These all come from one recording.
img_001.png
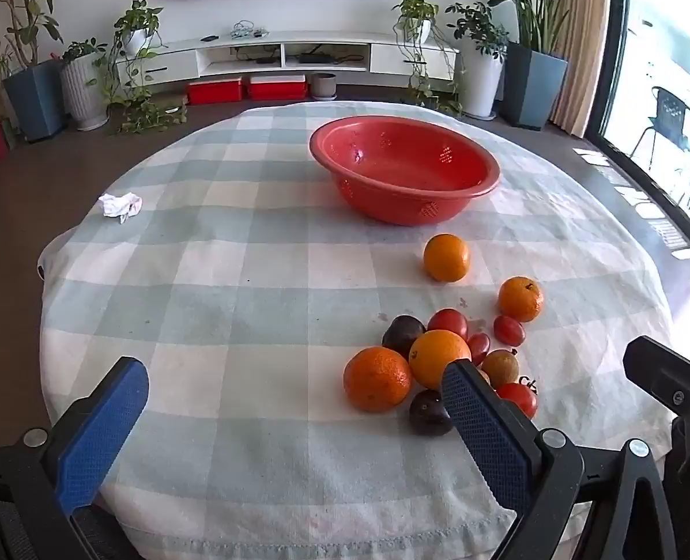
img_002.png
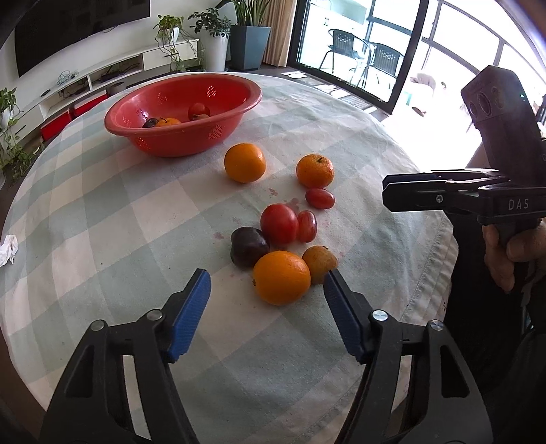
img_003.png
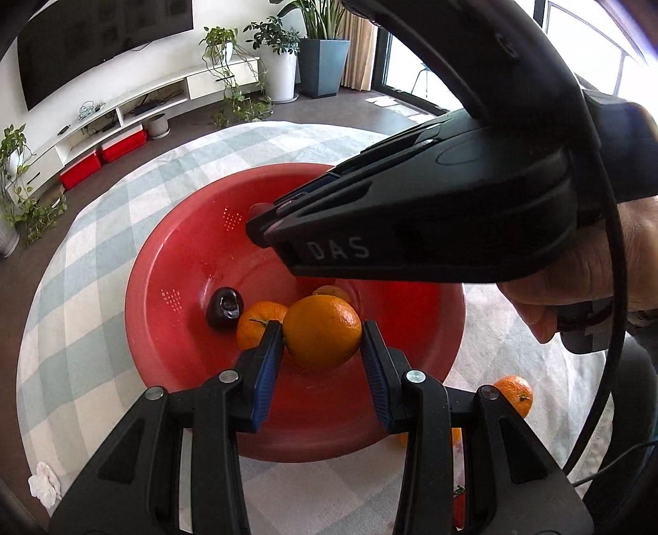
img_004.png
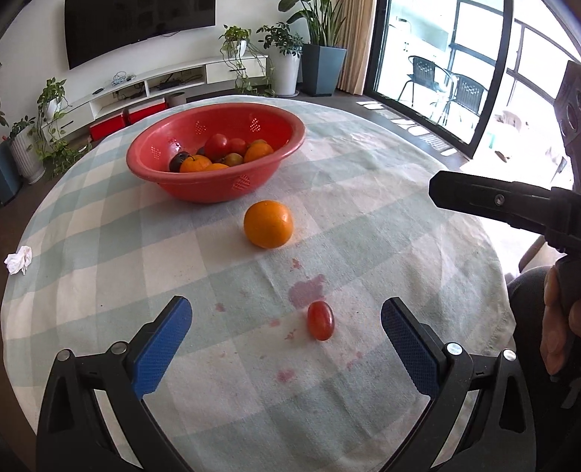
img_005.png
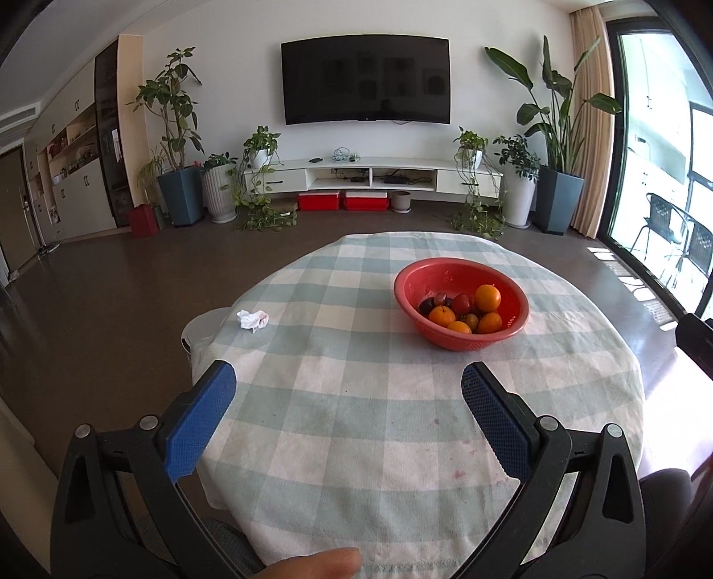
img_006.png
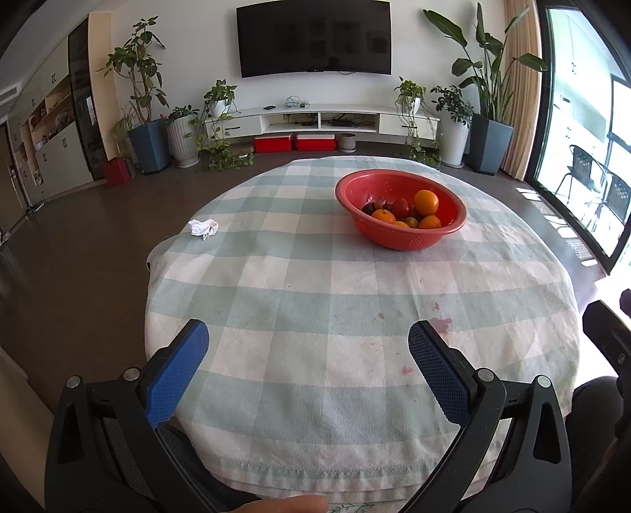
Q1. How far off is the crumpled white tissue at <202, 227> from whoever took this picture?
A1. 13.5 in

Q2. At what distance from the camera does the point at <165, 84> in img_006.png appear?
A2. 68.4 in

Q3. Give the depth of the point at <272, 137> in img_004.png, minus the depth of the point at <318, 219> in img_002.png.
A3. 3.2 in

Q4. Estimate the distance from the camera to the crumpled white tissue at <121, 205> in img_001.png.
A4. 11.9 in

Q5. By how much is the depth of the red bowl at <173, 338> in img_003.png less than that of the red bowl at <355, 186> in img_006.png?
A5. 10.1 in

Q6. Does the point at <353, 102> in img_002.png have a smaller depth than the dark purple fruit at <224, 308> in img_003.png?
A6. no

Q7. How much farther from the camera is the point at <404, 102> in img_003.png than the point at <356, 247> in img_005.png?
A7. 53.5 in

